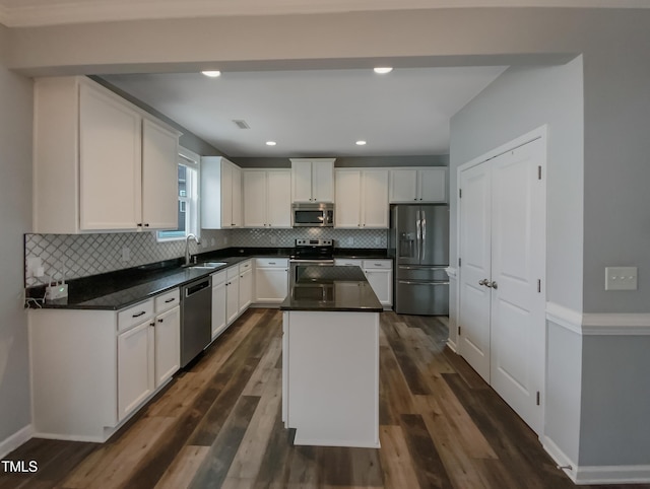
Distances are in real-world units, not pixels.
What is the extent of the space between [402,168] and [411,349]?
3101 millimetres

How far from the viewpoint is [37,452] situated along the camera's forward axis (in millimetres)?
1984

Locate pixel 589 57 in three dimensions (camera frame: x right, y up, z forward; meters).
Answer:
(1.45, 1.03, 1.75)

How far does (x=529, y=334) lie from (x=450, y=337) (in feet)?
5.16

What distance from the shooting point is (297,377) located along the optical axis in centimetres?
205

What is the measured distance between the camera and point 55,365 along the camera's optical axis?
2121 mm

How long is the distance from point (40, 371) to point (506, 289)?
3.40 metres

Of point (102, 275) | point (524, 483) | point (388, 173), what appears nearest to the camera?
point (524, 483)

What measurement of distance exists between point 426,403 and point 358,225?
11.2ft

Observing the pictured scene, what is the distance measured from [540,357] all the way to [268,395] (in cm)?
203

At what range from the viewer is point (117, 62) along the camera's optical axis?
1934 millimetres

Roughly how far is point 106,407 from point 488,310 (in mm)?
3014

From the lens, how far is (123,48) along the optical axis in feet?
6.31

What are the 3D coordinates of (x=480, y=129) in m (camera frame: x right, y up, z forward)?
(1.43, 1.06, 2.95)

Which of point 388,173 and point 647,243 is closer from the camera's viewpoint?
point 647,243

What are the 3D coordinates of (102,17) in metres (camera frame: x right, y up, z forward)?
(-1.34, 1.36, 1.92)

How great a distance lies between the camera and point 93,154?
2.23 metres

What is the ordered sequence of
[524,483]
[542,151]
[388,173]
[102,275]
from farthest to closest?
[388,173], [102,275], [542,151], [524,483]

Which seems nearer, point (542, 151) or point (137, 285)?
point (542, 151)

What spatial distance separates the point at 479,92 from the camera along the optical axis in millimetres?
2943

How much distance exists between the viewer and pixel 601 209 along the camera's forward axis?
1.75m

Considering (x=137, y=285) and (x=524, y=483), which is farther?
(x=137, y=285)

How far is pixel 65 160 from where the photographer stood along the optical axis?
83.7 inches
